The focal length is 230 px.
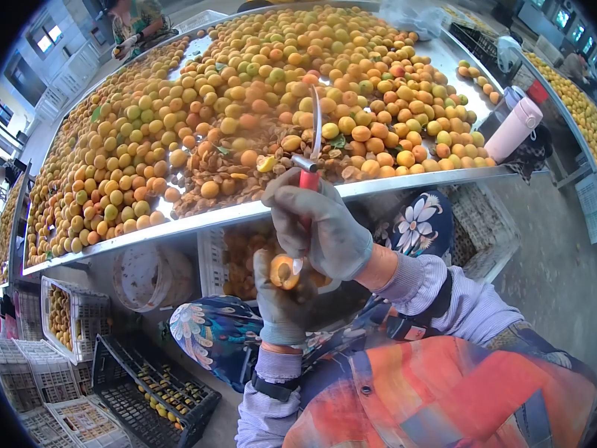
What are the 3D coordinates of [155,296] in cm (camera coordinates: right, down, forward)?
(-45.5, 22.4, 59.6)

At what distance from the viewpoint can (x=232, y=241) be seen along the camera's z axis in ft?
2.219

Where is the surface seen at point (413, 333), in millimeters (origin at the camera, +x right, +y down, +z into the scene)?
(146, 139, 241)

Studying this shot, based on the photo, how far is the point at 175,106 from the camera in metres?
0.496

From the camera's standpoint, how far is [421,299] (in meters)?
0.225

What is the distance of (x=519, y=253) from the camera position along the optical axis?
712 millimetres

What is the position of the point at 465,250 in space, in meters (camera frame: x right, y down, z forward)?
(0.674, 0.104, 0.746)

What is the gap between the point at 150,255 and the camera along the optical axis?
0.832 metres

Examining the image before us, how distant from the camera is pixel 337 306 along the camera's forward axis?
74.5cm

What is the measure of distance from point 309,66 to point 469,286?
646 millimetres

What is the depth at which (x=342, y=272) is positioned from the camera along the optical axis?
0.721 feet

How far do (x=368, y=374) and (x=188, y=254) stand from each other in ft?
2.271

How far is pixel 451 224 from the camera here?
0.358m

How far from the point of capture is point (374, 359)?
22.8 centimetres
